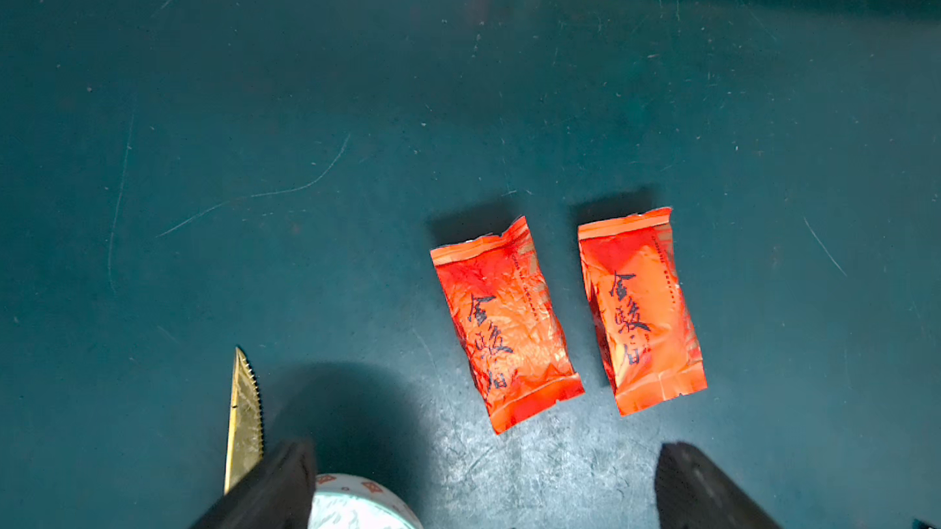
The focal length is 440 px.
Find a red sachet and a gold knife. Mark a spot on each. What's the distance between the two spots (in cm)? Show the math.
Red sachet: pixel (491, 277), depth ~ 22.6 cm
Gold knife: pixel (247, 408), depth ~ 23.4 cm
Difference in the image plane ~ 14.5 cm
Depth difference = 23.4 - 22.6 = 0.8 cm
Distance = sqrt(difference in the image plane**2 + depth difference**2) = sqrt(14.5**2 + 0.8**2) = 14.5 cm
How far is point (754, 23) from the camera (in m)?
0.269
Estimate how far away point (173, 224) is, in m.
0.230
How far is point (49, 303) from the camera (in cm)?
22.3
